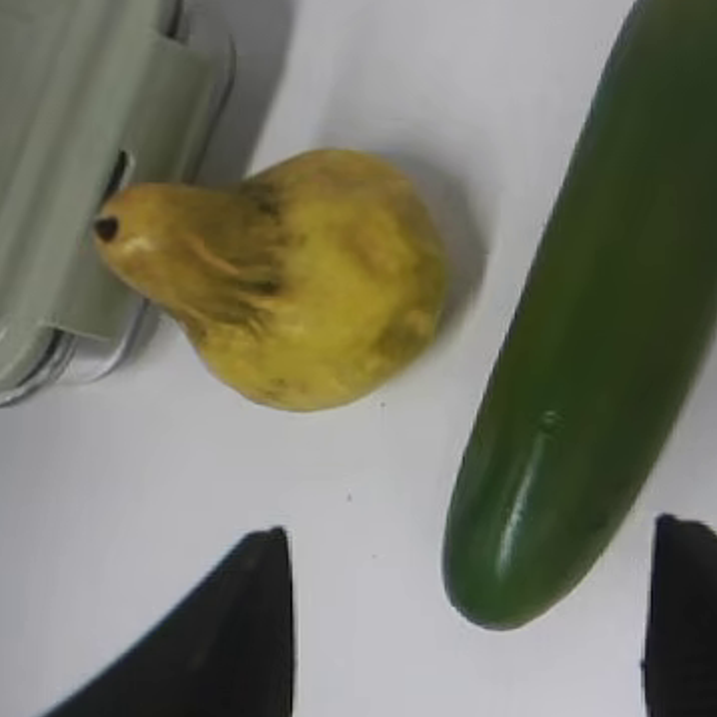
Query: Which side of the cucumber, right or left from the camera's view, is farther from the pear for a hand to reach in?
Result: right
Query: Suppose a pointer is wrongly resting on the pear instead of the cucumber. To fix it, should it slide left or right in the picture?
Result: right
